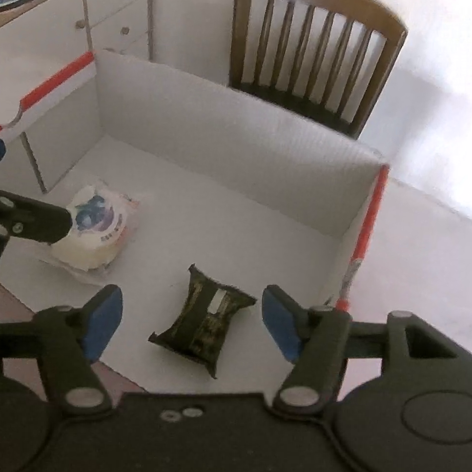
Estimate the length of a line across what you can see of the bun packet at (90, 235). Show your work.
Actual size ~ 7.1 cm
Opposite edges: (73, 269), (114, 190)
Size in the image = sqrt((114 - 73)**2 + (269 - 190)**2) = 89 px
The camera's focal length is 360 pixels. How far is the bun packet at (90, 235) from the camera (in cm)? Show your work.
Depth = focal length * actual size / size in the image = 360 * 7.1 / 89 = 28.7 cm
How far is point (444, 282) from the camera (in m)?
0.297
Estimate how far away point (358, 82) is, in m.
0.874
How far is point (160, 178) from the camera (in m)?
0.357
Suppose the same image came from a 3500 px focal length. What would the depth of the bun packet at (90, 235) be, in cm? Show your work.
Depth = focal length * actual size / size in the image = 3500 * 7.1 / 89 = 279.2 cm
